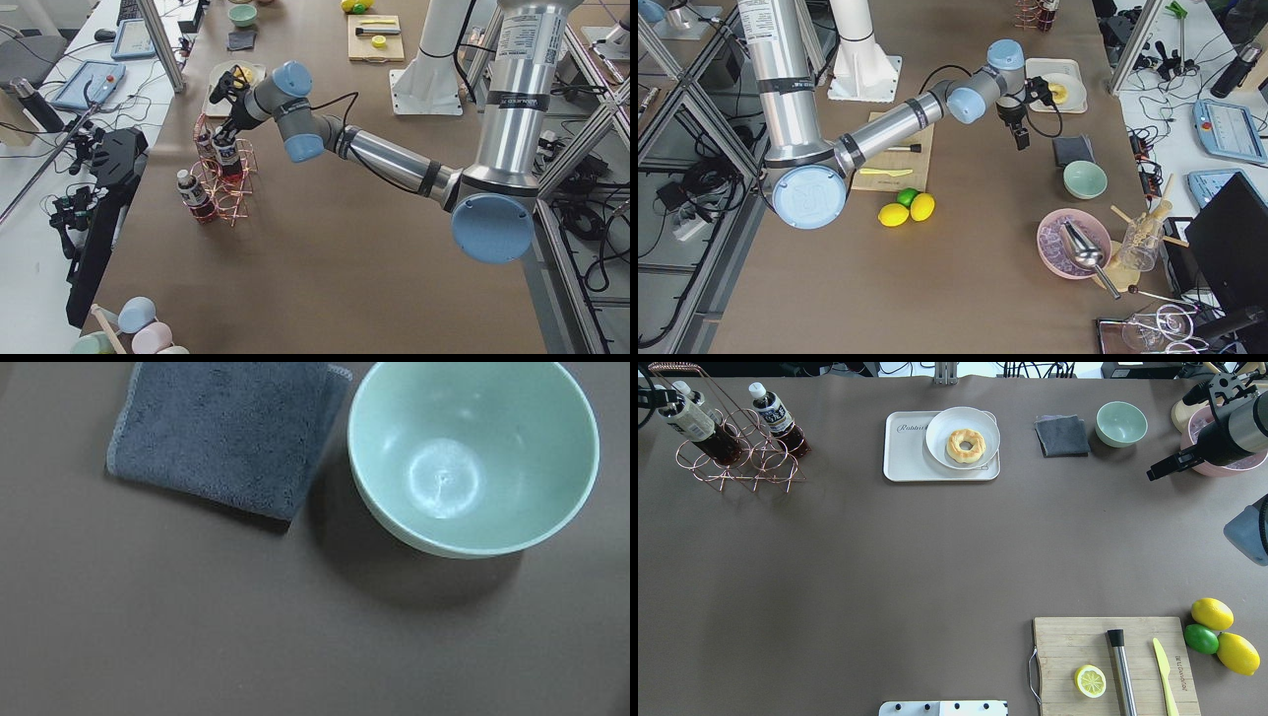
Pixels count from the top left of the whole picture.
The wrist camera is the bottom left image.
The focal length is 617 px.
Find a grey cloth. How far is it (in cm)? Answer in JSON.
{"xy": [222, 414], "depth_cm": 38.8}
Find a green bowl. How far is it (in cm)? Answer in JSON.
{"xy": [471, 442], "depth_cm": 37.4}
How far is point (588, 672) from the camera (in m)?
0.357
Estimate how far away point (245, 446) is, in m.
0.382
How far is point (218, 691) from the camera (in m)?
0.359
